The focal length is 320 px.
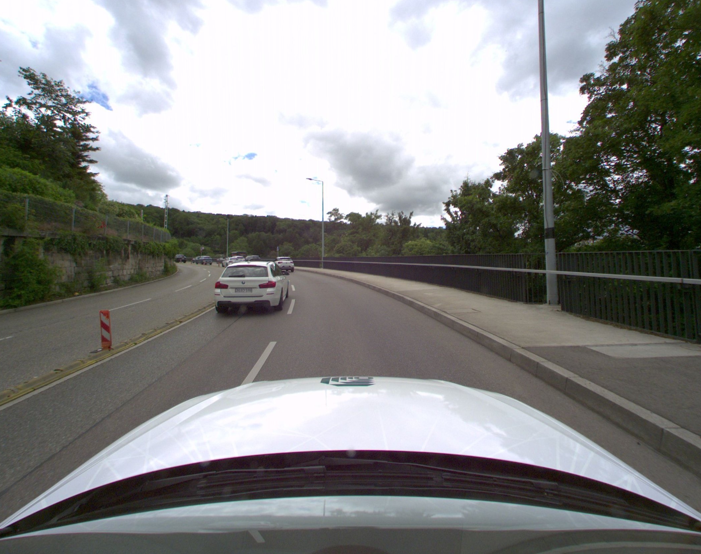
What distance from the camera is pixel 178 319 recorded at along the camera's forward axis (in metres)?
7.99

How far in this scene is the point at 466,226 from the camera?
57.1 feet

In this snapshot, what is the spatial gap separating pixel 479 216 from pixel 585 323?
9.66m

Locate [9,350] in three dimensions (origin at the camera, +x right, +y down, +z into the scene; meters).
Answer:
(-6.21, 1.32, 5.81)

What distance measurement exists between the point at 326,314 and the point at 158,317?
466 cm

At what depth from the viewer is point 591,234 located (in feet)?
44.2

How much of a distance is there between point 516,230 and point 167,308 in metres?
14.6

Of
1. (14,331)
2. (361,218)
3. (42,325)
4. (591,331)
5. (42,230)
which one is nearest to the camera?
(591,331)

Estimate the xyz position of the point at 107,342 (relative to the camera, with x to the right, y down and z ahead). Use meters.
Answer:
(-4.72, 1.24, 6.22)

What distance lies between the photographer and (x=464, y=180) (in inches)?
701

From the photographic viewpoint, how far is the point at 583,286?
22.2 feet

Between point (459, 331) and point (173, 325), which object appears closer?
point (459, 331)

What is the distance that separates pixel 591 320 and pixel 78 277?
1807cm

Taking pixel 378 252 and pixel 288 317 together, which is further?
pixel 378 252

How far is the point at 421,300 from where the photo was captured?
950 centimetres

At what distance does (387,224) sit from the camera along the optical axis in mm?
30457

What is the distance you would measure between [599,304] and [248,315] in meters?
7.94

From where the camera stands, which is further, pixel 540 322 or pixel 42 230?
pixel 42 230

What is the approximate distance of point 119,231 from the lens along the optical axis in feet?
61.2

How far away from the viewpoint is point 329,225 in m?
47.6

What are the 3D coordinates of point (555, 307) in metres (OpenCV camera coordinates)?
(4.81, 0.69, 7.77)

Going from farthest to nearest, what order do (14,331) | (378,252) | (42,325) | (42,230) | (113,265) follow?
1. (378,252)
2. (113,265)
3. (42,230)
4. (42,325)
5. (14,331)

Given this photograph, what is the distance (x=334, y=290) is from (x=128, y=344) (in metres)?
9.70
